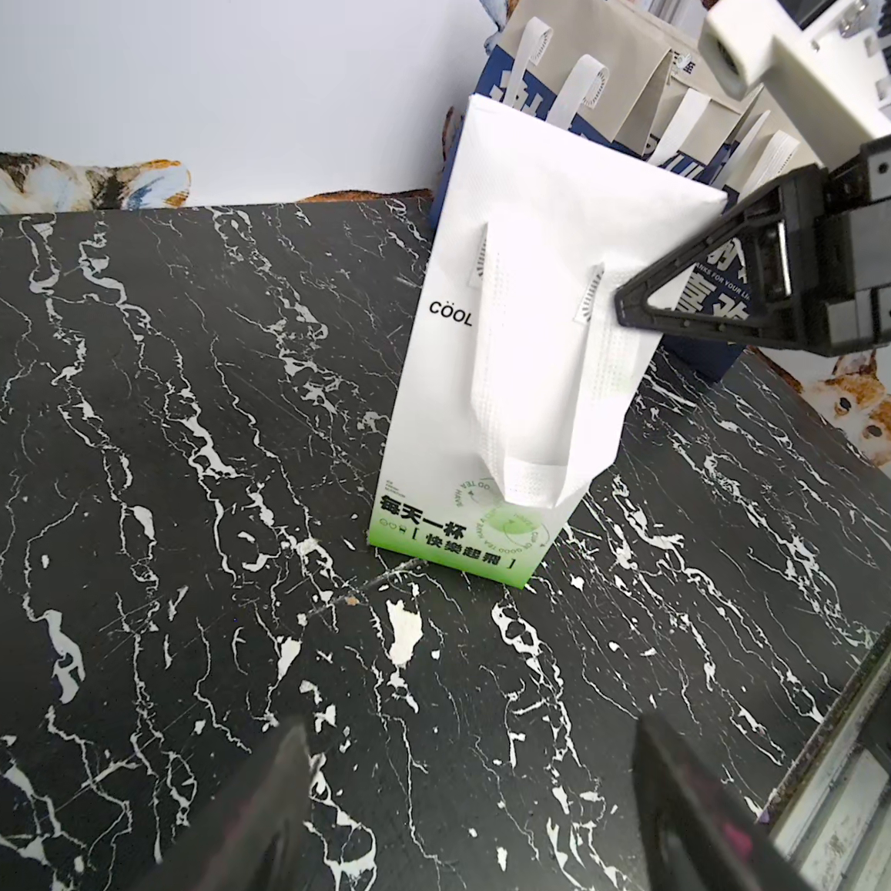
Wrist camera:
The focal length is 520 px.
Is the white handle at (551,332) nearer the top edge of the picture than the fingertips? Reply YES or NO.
YES.
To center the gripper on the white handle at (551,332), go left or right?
Right.
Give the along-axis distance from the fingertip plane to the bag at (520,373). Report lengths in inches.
7.5in.
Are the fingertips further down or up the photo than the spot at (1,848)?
Up.
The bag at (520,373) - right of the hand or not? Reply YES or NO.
YES.
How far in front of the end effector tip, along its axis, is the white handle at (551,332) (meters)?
0.190m.
